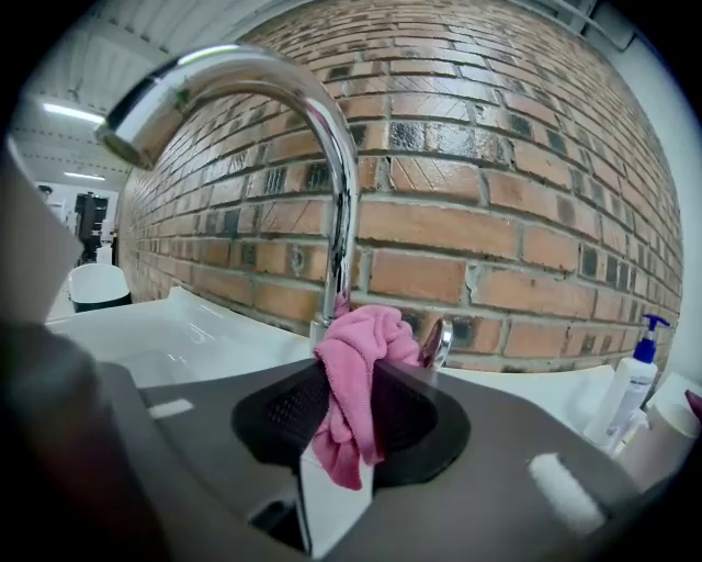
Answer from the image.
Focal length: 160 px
1. Roughly how far is the bunched pink cloth at (361, 343) from the chrome arched faucet at (338, 165) in the actual scene?
The actual distance between the bunched pink cloth at (361, 343) and the chrome arched faucet at (338, 165) is close to 122 millimeters.
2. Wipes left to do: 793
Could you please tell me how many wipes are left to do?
793 wipes
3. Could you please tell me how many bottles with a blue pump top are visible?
There is one bottle with a blue pump top.
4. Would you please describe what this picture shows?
A gripper holds a pink cloth near a shiny curved faucet on a white basin, with a brick wall behind it and a pump bottle off to the right.
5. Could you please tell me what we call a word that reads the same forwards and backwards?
A palindrome
6. distance camera the spot at (237, 239)
The spot at (237, 239) lies at roughly 258 millimeters from the camera.
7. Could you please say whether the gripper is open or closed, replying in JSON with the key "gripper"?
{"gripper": "closed"}
